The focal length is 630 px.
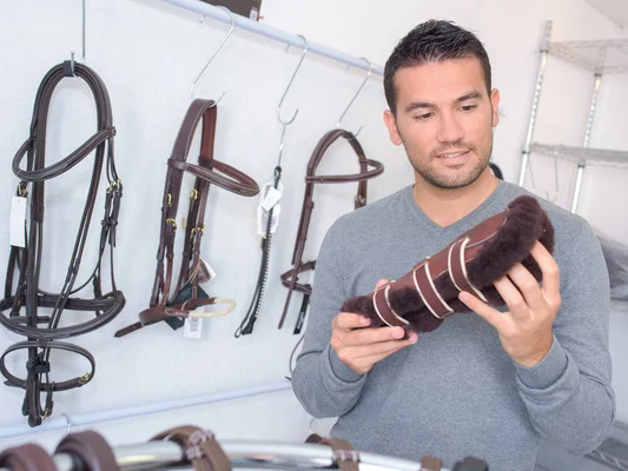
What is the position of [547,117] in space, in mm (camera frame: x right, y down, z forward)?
(894, -454, 2397)

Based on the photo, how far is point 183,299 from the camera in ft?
4.32

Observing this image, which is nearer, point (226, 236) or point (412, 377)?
point (412, 377)

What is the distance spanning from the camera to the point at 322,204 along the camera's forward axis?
1.70 metres

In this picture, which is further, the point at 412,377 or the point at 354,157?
the point at 354,157

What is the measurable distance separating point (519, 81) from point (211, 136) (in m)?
1.36

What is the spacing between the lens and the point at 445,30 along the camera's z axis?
1003mm

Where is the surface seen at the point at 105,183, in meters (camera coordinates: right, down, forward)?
(-0.41, -0.10, 1.26)

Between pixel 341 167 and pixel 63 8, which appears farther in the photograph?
pixel 341 167

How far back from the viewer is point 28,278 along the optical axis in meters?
1.09

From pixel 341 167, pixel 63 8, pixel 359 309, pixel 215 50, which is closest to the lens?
pixel 359 309

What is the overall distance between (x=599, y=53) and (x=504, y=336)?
208cm

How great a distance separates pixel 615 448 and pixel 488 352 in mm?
1219

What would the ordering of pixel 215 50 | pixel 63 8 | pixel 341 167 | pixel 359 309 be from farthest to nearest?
pixel 341 167
pixel 215 50
pixel 63 8
pixel 359 309

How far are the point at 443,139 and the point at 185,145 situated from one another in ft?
1.74

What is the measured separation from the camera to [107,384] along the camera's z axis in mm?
1338

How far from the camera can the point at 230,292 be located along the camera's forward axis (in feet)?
4.98

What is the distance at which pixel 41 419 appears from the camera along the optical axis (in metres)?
1.17

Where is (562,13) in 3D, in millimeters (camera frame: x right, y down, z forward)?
(931, -831, 2340)

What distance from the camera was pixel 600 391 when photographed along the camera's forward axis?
2.74 feet

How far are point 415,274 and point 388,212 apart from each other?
0.38 m

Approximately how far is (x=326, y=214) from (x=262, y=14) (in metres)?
0.55

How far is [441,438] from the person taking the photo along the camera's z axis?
937 millimetres
